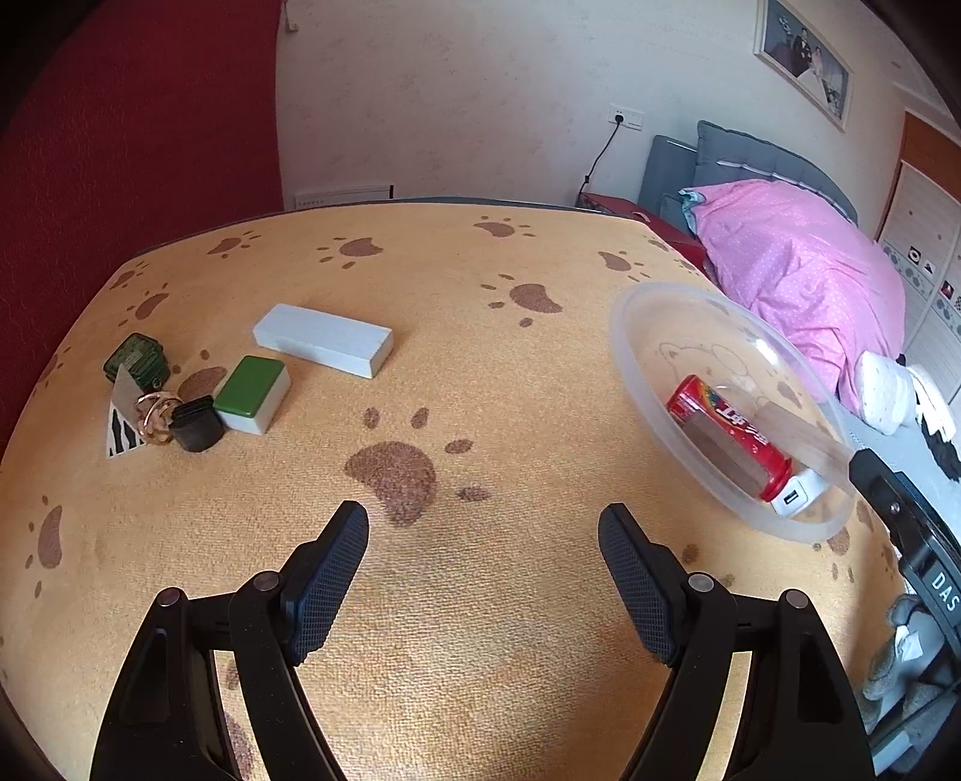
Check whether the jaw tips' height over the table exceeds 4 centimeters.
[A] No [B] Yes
A
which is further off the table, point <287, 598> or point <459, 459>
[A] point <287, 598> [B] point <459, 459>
A
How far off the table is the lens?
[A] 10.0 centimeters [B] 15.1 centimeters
B
